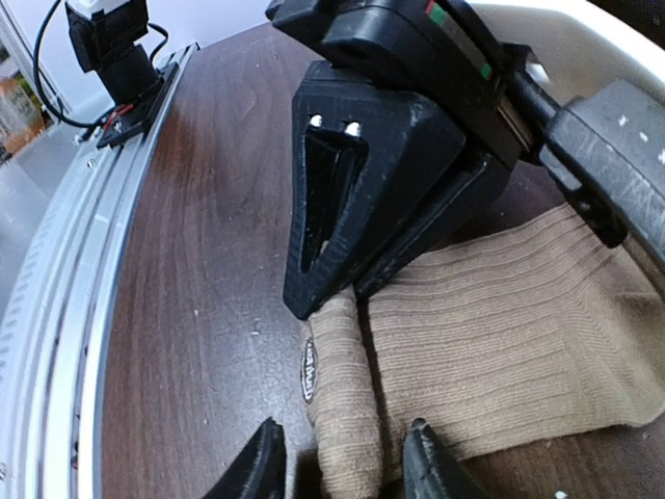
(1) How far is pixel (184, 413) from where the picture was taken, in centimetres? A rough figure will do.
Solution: 12 cm
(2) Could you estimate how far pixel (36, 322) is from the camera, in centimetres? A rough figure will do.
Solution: 17 cm
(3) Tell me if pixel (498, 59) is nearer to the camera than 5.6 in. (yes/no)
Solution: yes
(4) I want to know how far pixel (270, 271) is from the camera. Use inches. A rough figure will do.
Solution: 6 in
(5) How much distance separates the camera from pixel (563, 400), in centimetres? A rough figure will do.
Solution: 9 cm
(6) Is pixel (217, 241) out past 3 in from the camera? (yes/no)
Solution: yes
